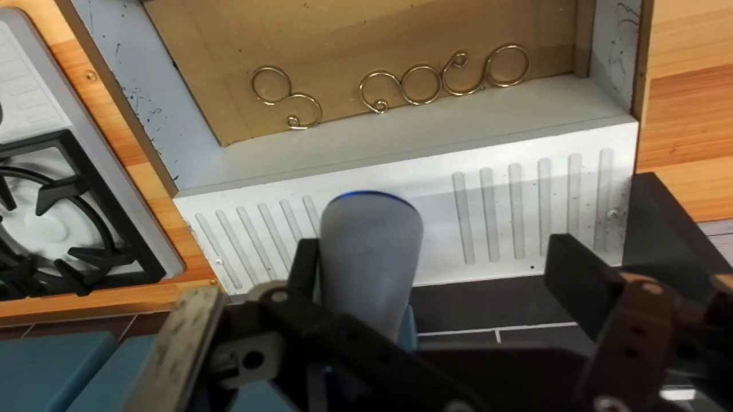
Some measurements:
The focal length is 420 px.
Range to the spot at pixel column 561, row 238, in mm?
It's about 150 mm away.
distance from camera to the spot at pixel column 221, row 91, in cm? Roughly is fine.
It's 38 cm away.
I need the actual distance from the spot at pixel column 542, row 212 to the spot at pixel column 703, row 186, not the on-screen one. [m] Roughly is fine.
Looks like 0.10 m.
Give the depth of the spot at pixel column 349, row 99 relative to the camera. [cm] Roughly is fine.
That's 37 cm.
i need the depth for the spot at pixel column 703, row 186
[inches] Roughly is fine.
Somewhere near 11 in.
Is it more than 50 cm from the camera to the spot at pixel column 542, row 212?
nope
